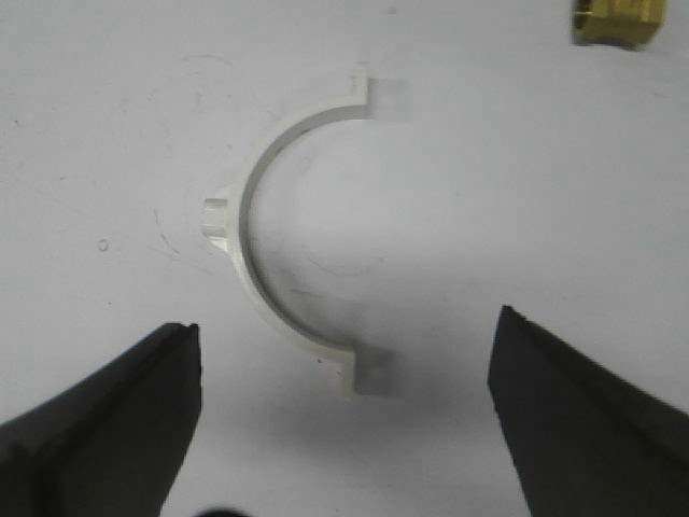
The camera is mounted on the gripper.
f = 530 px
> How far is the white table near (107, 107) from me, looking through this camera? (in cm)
26.0
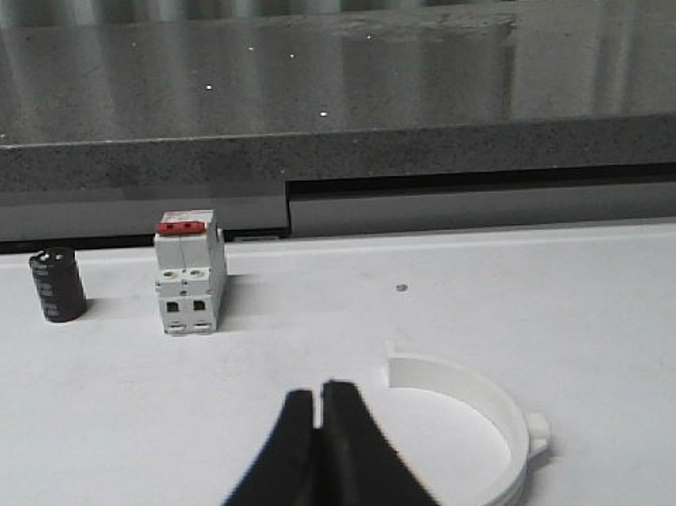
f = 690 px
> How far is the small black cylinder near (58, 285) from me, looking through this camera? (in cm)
47.5
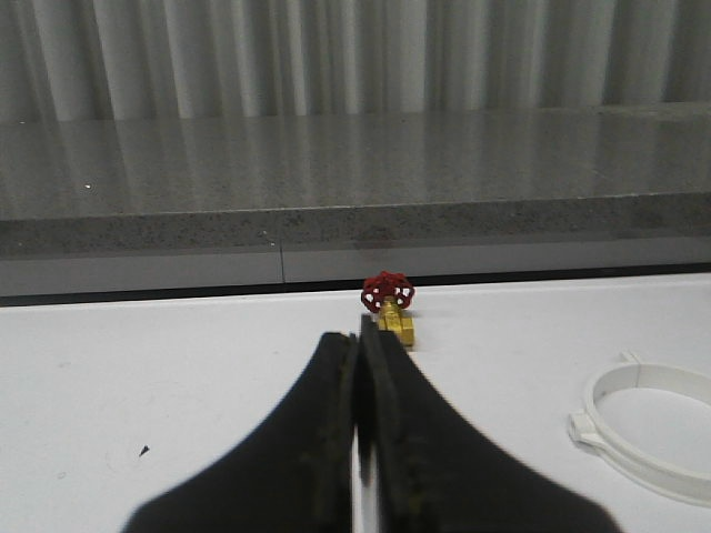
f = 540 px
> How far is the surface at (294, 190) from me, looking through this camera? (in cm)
60.9
